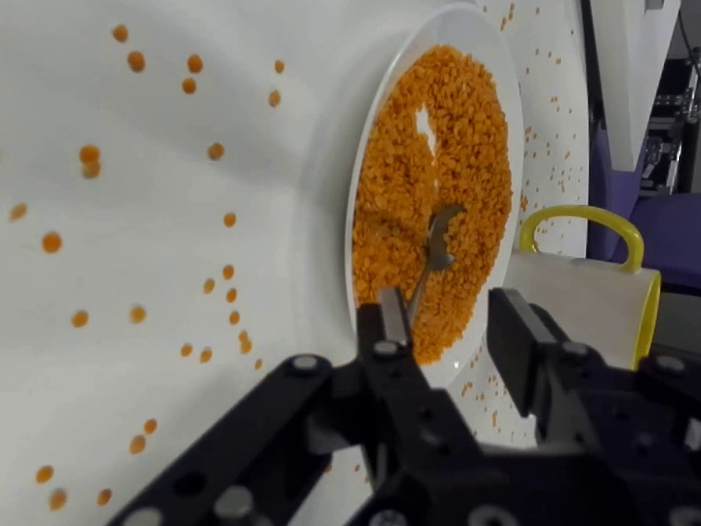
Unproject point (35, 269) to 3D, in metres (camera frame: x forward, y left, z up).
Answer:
(0.121, 0.071, -0.001)

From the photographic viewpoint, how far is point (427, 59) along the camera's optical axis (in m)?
0.231

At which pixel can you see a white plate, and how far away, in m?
[503, 62], 0.284 m

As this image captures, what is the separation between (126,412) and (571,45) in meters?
0.434

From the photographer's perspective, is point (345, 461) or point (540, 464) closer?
point (540, 464)

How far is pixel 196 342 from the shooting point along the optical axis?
0.164 meters

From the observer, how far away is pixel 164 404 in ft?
0.517

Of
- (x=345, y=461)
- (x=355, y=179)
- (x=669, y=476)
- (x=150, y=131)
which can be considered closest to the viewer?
(x=669, y=476)

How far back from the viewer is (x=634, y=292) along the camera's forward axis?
32.4 centimetres

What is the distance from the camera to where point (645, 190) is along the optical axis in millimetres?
1858

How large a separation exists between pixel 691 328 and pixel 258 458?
9.124ft

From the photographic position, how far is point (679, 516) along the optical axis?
0.072 metres

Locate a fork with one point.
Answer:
[437,244]

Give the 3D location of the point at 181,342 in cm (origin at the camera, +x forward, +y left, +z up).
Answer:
(15.9, 5.0, -2.3)

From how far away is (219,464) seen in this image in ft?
0.293

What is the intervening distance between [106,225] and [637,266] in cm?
31.3

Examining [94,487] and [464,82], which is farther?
[464,82]

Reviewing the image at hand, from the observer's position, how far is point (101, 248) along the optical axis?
13.3 centimetres

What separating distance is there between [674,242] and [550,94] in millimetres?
1347
